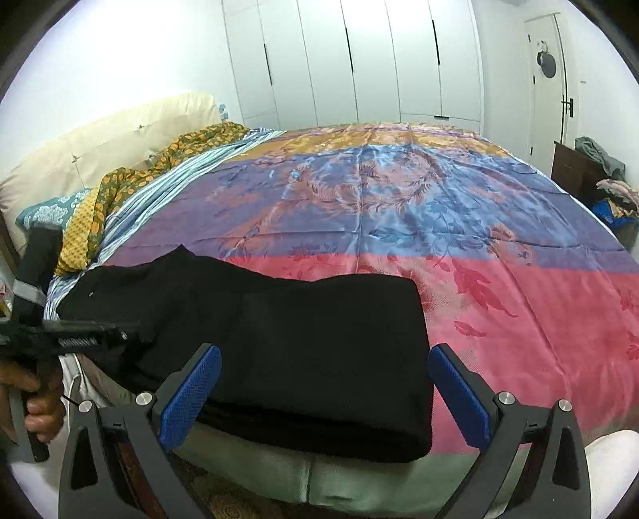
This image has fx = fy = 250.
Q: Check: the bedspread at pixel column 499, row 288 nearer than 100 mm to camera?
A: no
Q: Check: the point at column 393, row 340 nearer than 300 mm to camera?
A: yes
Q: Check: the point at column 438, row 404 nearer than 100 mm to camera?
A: no
